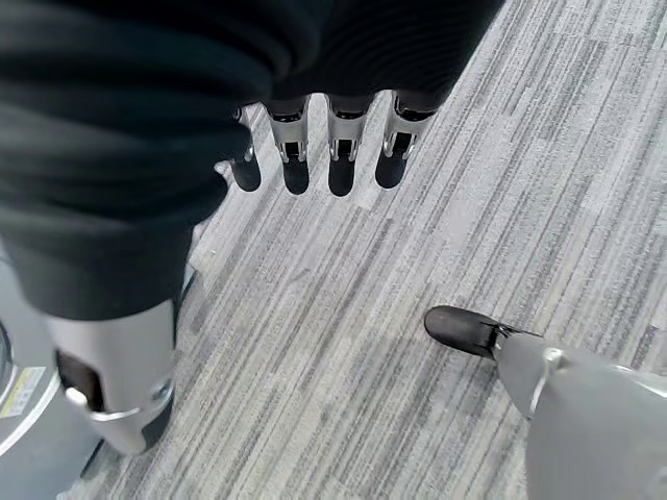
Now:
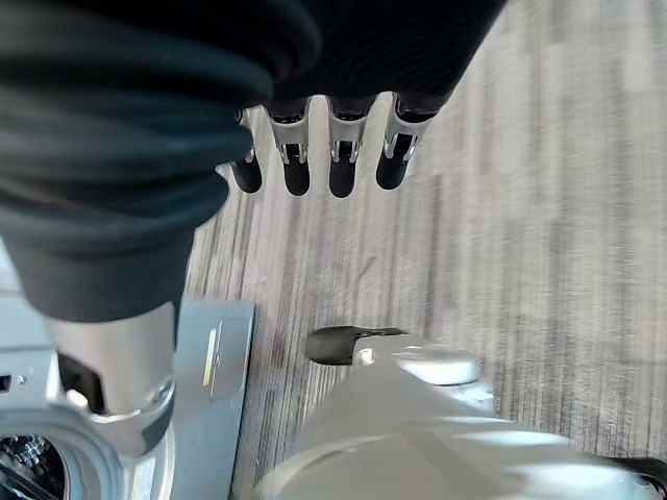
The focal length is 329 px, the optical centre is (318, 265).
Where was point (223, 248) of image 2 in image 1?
hidden
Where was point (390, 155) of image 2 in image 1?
on the gripper
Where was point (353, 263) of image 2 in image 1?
[290, 267]
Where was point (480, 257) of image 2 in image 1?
[395, 305]
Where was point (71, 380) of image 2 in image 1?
on the gripper
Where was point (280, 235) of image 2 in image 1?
[241, 219]
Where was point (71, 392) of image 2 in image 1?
on the gripper
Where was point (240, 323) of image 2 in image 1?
hidden
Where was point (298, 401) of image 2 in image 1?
[198, 368]
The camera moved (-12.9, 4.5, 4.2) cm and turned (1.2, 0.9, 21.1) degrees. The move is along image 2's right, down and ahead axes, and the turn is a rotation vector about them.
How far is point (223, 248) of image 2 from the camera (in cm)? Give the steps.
In image 1: hidden, so can't triangulate
Estimated depth ≈ 76.0 cm
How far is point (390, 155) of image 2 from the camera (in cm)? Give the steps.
In image 1: it moves with the camera, so can't triangulate
Estimated depth ≈ 16.3 cm
